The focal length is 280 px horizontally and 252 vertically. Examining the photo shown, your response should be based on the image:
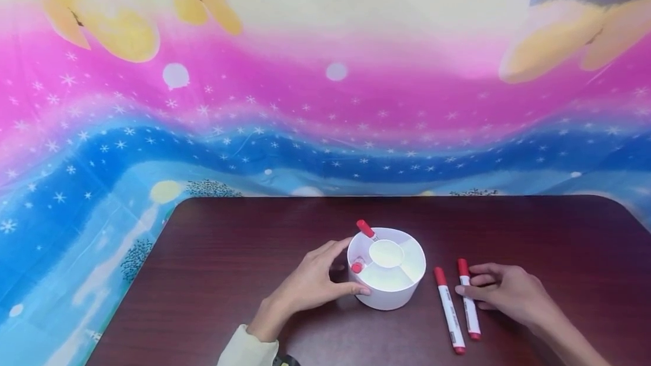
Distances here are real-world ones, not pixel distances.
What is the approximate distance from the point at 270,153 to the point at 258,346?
1.209 feet

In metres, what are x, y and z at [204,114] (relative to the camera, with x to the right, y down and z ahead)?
(-0.207, -0.130, 0.454)

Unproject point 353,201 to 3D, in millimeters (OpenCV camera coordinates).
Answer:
(68, 51, 688)

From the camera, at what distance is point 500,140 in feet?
1.554

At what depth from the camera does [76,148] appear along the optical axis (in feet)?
1.427

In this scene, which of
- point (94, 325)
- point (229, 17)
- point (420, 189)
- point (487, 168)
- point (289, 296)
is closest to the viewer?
point (229, 17)

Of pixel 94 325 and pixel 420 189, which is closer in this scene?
pixel 94 325

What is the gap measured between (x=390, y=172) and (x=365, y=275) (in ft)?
0.735

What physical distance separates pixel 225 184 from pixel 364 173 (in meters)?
0.326

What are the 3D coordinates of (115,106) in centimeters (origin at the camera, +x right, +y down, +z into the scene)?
(-37.4, -15.1, 46.0)

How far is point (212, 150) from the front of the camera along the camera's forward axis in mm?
502

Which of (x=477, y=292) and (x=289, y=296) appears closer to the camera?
(x=289, y=296)

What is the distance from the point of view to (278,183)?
626mm

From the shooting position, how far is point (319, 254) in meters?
0.442

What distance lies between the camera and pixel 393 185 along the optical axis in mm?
612

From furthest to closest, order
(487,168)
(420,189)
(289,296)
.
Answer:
1. (420,189)
2. (487,168)
3. (289,296)

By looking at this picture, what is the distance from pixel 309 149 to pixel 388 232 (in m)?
0.215

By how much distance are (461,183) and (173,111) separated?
0.596 m

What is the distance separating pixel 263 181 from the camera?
611 millimetres

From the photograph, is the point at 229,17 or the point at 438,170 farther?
the point at 438,170

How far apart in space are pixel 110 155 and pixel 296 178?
14.85 inches

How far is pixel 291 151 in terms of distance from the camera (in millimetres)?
580

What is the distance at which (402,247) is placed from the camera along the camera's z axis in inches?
17.59
